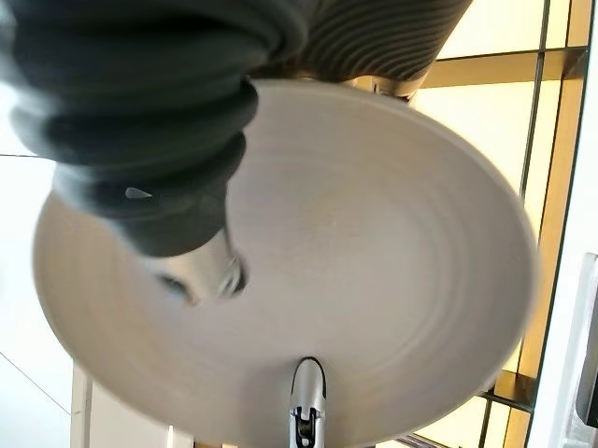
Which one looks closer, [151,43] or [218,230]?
[151,43]

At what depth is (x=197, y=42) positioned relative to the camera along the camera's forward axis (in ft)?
0.154

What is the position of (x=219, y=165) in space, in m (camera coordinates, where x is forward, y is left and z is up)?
(0.064, 0.014, 0.016)

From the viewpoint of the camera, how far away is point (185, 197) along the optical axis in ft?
0.206

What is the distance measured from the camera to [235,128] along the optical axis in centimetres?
6.2

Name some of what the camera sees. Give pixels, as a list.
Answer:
- plate (392,261)

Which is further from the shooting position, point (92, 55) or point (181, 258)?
point (181, 258)

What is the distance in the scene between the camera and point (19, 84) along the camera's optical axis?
4.6 centimetres

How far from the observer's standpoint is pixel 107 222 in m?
0.064

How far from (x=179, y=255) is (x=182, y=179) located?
23mm

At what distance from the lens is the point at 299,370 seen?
146mm

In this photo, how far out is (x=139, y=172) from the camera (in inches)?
2.22

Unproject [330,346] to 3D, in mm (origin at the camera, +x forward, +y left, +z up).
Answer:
(153, -23, -56)

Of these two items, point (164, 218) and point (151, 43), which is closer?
point (151, 43)

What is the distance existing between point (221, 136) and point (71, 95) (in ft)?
0.081

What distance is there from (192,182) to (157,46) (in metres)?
0.024

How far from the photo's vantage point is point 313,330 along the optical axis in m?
0.153

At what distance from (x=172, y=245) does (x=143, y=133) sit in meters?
0.029
